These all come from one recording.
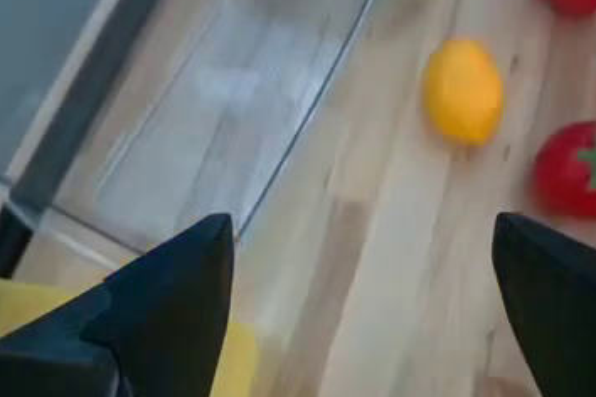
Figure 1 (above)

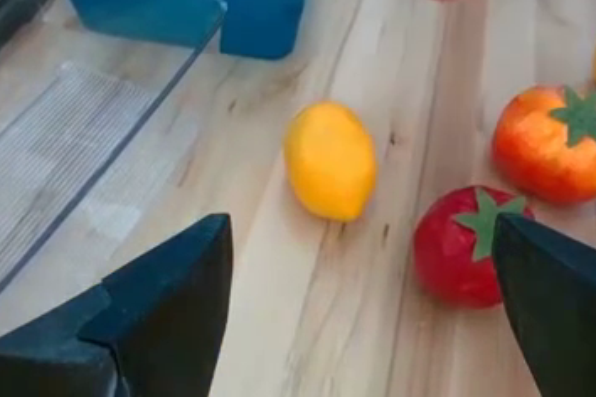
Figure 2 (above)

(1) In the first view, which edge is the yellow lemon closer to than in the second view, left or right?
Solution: right
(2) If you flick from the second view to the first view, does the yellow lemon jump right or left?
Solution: right
